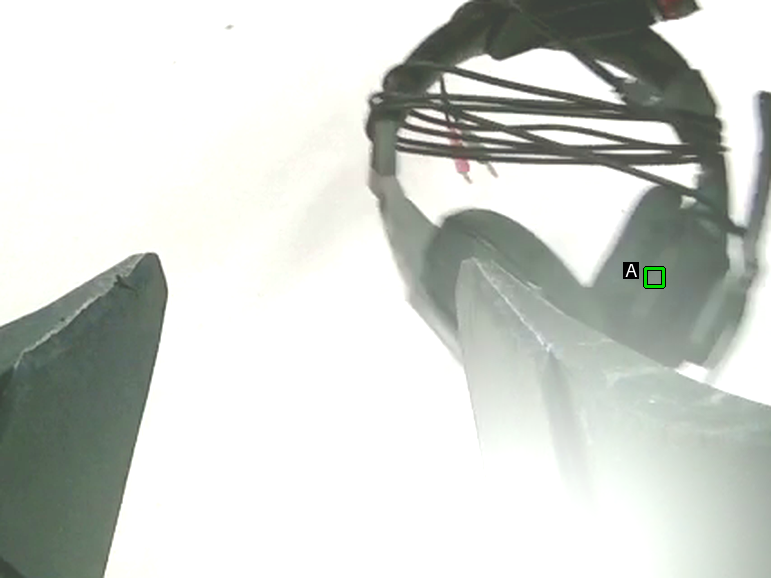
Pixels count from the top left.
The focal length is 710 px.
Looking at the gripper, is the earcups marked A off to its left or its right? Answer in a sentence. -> Aligning the TCP with the earcups marked A requires a shift to the right.
